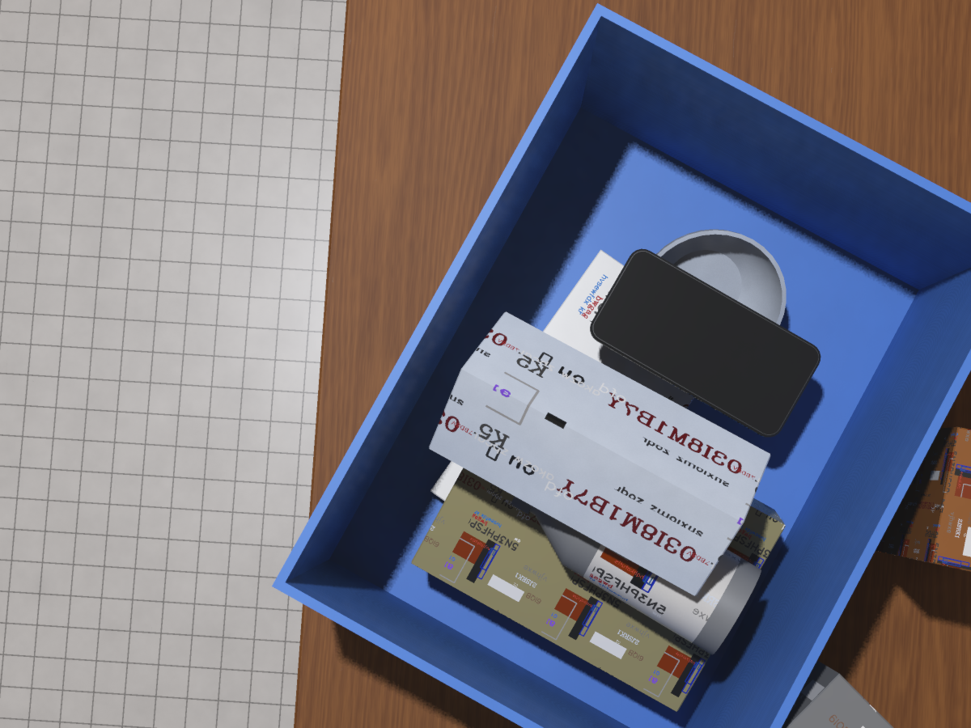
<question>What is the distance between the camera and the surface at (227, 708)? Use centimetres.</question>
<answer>182.4 cm</answer>
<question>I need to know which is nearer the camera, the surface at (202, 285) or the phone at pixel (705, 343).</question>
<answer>the phone at pixel (705, 343)</answer>
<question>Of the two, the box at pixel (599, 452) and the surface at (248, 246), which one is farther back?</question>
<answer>the surface at (248, 246)</answer>
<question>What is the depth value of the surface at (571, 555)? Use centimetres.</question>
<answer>90.4 cm</answer>
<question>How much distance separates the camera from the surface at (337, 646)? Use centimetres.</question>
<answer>104.5 cm</answer>
